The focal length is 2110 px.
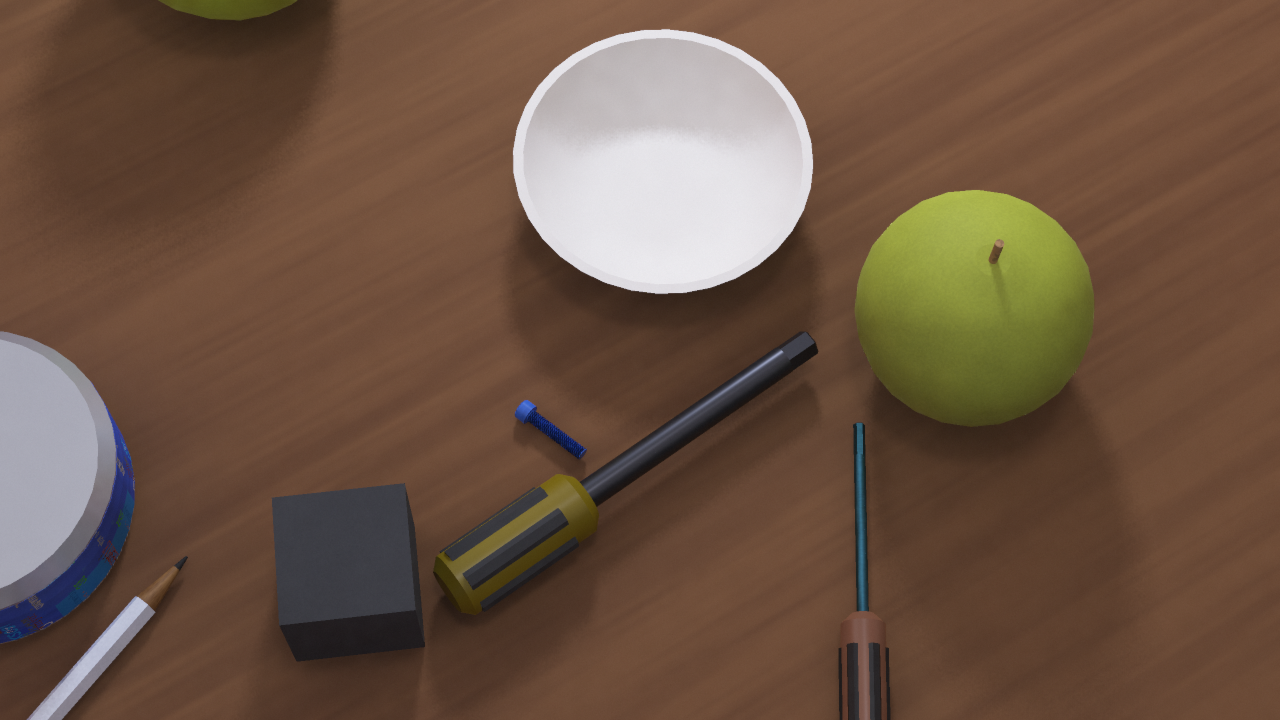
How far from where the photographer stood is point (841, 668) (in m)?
0.585

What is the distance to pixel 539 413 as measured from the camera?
62.2cm

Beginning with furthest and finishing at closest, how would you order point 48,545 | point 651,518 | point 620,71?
point 620,71, point 651,518, point 48,545

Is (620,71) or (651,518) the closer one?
(651,518)

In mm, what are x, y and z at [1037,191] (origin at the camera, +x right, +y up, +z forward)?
(124, 52, 655)

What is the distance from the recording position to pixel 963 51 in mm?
674

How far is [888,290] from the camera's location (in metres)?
0.584

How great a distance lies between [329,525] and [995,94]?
256 millimetres

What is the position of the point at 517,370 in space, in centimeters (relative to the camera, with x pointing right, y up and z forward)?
(-3.6, -0.3, 62.7)

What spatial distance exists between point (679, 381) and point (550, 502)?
6.2 centimetres

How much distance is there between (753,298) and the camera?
63.8 cm

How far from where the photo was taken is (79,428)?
57.9 cm

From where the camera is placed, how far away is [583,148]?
0.651 m

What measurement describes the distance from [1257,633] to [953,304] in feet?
0.435

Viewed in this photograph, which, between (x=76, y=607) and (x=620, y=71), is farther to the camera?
(x=620, y=71)

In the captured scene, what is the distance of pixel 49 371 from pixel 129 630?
0.247 feet

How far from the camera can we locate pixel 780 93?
25.17 inches
